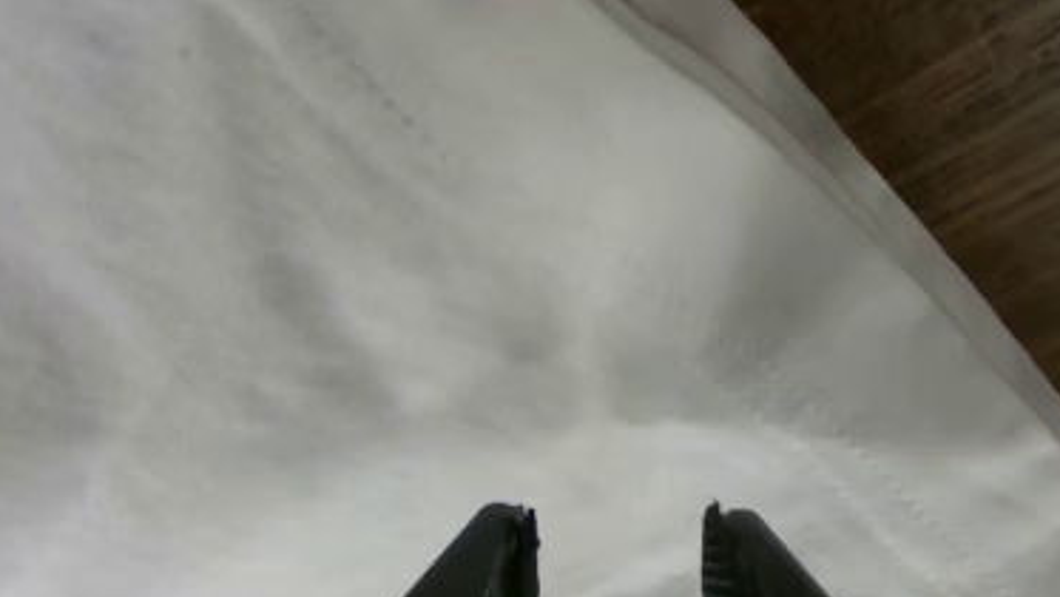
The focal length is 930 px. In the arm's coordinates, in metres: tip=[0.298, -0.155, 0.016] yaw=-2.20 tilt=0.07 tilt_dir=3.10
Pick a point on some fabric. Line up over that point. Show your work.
Fabric: at (265, 251)
Spot straight below the gripper: (611, 396)
Gap right in the image ≈ -0.040 m
Gap up in the image ≈ 0.021 m
Image right, in the arm's axes = (cos(yaw), sin(yaw)) = (cos(-2.20), sin(-2.20)) = (-0.589, -0.808)
Image up, in the arm's axes = (-sin(yaw), cos(yaw)) = (0.808, -0.589)
Move = gap right · image right + gap up · image up = -0.040 · (-0.589, -0.808) + 0.021 · (0.808, -0.589) = (0.041, 0.020) m
New position = tip + move = (0.298, -0.155) + (0.041, 0.020) = (0.339, -0.135) m
Distance to move = √(0.041² + 0.020²) = 0.046 m
Already lined up (within 0.02 m)? 0.046 ≥ 0.02, so no
